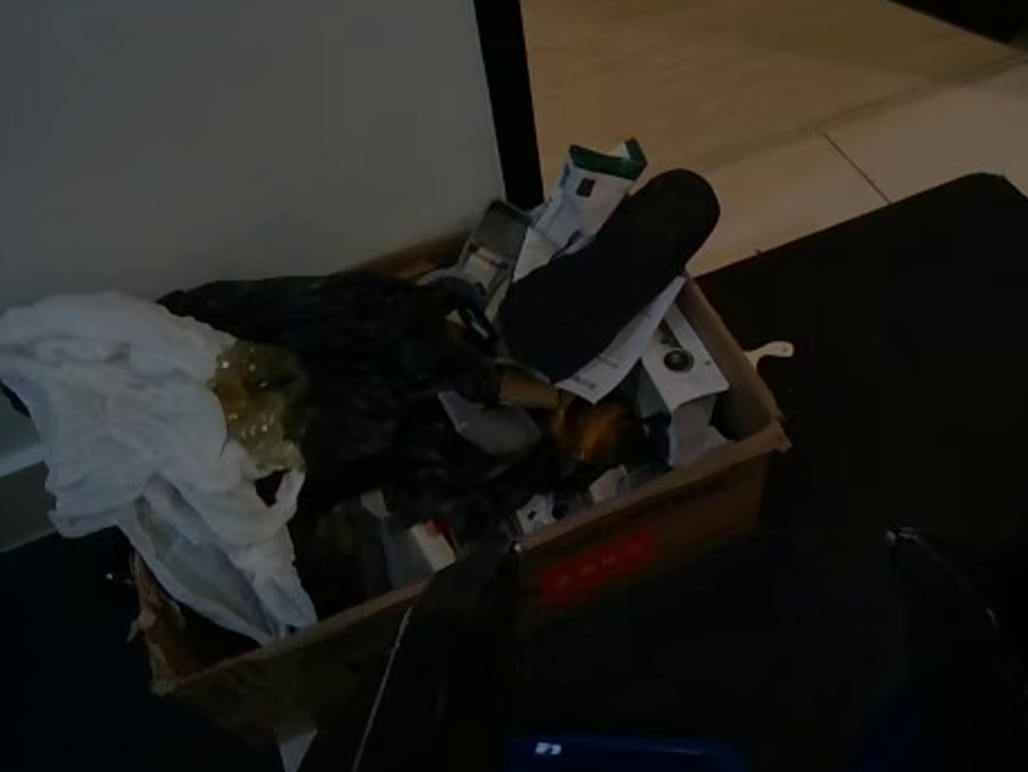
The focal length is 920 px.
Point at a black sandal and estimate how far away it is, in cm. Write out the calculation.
Pixel: (609, 272)
Edges: (509, 356), (714, 192)
Size in pixels = √((714 - 509)² + (356 - 192)²) = 263 px
Actual size ≈ 20.3 cm
Distance = focal length · actual size / size in pixels = 920 · 20.3 / 263 = 71.0 cm
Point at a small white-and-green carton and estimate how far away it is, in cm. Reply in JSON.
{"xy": [586, 178], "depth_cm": 69.6}
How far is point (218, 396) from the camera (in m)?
0.580
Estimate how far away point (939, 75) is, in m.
1.217
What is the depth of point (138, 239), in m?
0.619
